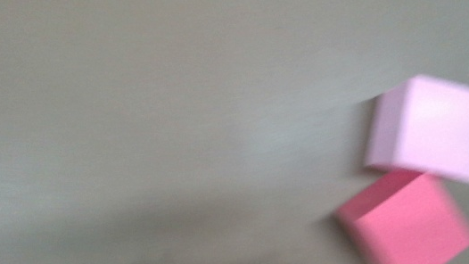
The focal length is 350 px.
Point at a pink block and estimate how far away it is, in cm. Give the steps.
Pixel: (431, 121)
Edges: (422, 171), (439, 78)
Size in the image = √((439 − 422)² + (171 − 78)²) = 95 px
Real size ≈ 6.5 cm
Distance from the camera = focal length × real size ÷ size in the image = 350 × 6.5 ÷ 95 = 23.9 cm
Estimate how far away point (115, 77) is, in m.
0.285
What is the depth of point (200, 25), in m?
0.291
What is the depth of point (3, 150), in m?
0.278
